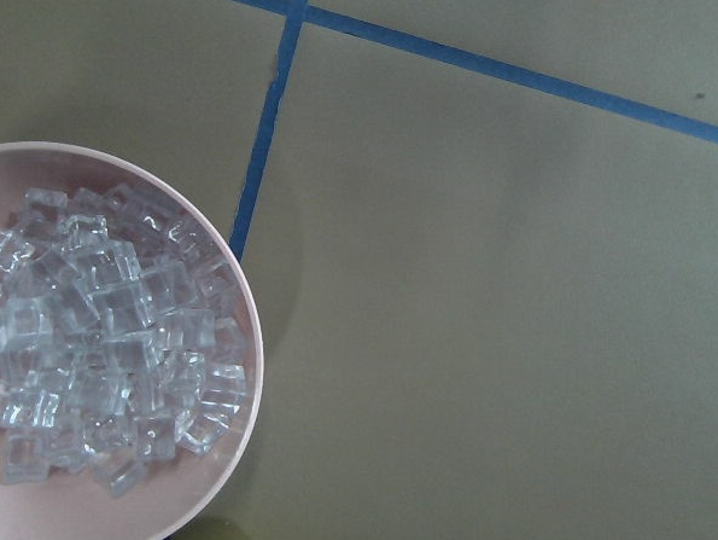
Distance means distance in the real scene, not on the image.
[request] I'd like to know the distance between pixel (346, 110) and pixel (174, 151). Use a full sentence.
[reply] The distance from pixel (346, 110) to pixel (174, 151) is 4.3in.
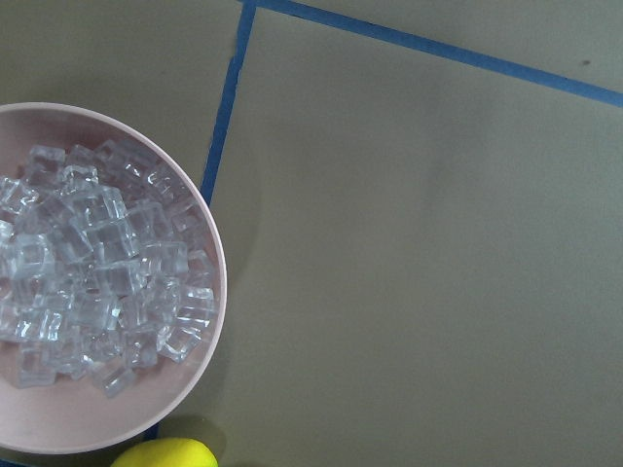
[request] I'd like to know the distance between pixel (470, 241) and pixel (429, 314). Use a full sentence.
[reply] The distance from pixel (470, 241) to pixel (429, 314) is 2.6in.
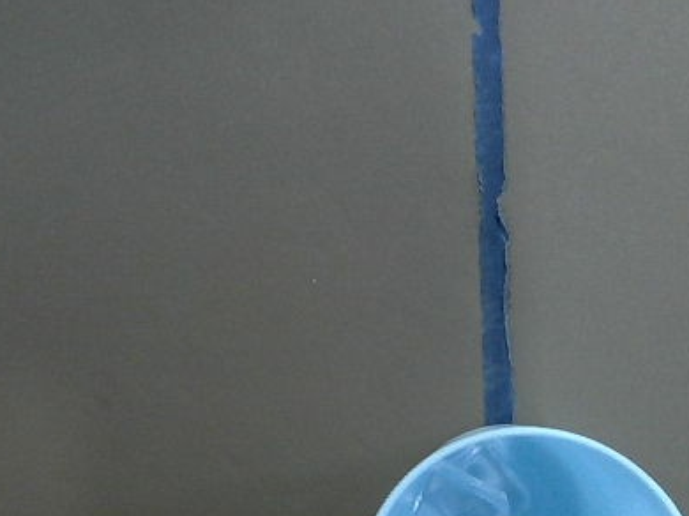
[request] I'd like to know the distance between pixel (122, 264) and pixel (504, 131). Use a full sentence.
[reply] The distance from pixel (122, 264) to pixel (504, 131) is 5.3in.
